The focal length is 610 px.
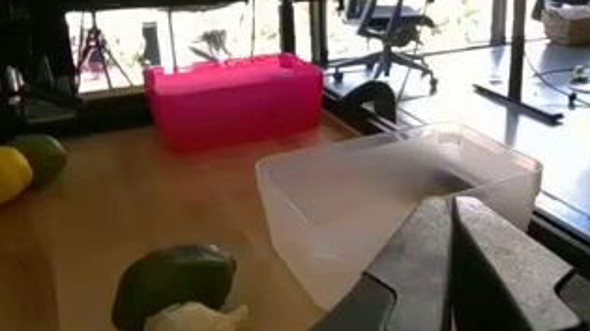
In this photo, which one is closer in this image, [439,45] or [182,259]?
[182,259]

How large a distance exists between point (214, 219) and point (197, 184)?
7.6 cm

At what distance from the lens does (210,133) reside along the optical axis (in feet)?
2.189

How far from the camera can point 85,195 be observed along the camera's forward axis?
0.588 metres

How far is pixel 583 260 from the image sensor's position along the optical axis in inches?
15.87

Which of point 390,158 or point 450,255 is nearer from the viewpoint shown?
point 450,255

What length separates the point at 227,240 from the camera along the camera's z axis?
494mm

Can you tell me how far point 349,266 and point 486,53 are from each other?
4383 millimetres

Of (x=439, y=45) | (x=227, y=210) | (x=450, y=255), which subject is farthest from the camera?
(x=439, y=45)

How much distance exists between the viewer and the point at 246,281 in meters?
0.440

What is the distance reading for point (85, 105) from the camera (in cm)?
77.1

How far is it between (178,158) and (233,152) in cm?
5.4

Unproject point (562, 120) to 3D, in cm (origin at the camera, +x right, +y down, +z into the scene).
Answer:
(149.4, -24.6, 321.9)

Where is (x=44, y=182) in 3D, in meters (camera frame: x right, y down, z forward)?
(-0.229, 0.014, 0.617)

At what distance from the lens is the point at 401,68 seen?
13.003ft

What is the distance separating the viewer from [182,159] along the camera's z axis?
656 millimetres

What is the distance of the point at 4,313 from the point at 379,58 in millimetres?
3495

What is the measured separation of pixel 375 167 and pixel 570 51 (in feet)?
15.639

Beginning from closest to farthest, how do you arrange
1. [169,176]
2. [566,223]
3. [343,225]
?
[566,223]
[343,225]
[169,176]

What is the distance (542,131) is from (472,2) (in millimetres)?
1655

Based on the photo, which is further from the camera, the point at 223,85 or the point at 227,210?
the point at 223,85

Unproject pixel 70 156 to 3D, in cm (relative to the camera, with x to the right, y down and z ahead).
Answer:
(-22.9, -1.1, 68.3)

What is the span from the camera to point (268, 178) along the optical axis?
0.433m
